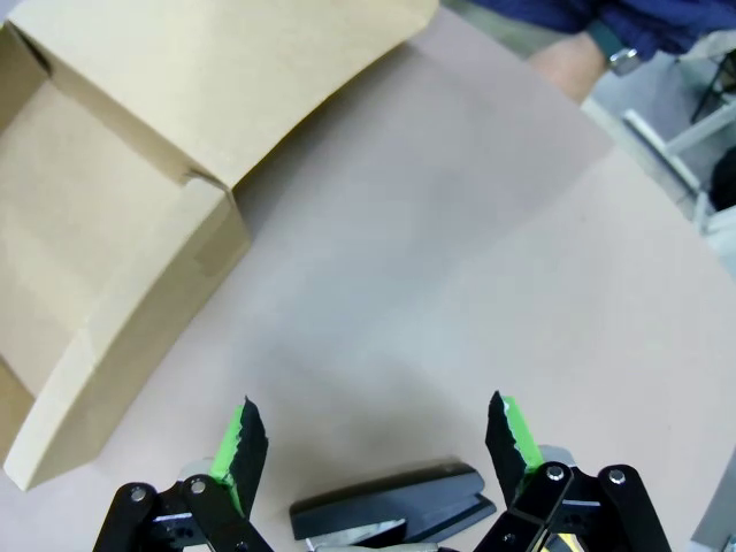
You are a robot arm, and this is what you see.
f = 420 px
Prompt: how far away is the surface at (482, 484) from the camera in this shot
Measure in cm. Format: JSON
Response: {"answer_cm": 21.9}

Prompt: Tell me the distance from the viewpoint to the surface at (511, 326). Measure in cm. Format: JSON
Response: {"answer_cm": 26.6}

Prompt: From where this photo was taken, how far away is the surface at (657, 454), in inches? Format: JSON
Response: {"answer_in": 10.5}

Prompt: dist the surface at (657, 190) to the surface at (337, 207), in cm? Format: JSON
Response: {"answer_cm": 28.7}

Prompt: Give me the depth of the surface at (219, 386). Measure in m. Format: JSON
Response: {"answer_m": 0.235}

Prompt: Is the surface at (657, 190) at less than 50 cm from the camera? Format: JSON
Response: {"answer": true}

